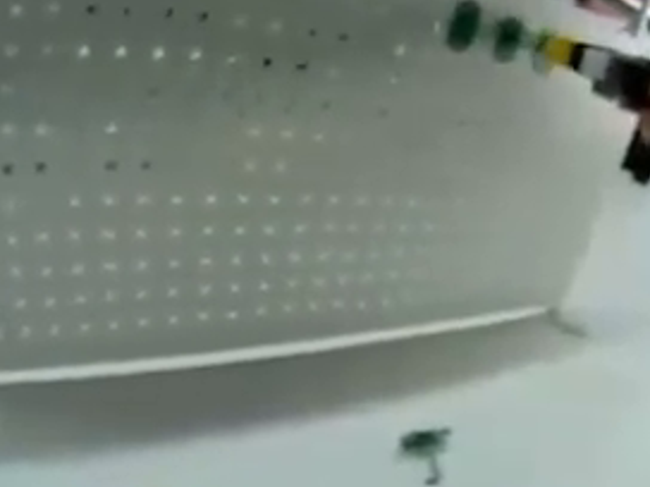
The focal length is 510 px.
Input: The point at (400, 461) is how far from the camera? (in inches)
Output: About 14.5 inches.
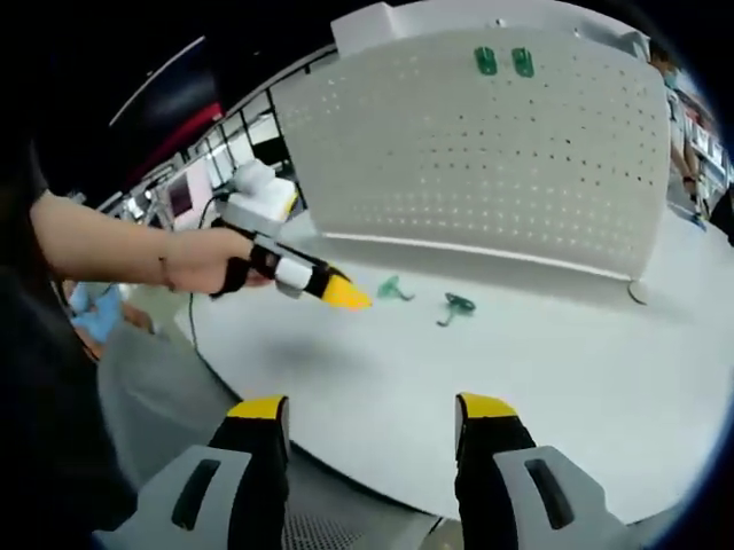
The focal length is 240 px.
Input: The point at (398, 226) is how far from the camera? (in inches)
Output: About 17.9 inches.
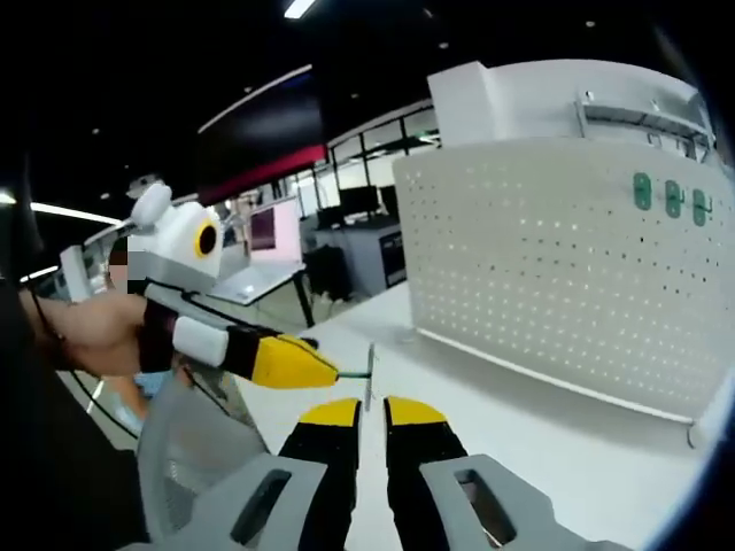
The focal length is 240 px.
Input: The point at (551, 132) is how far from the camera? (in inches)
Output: About 64.1 inches.
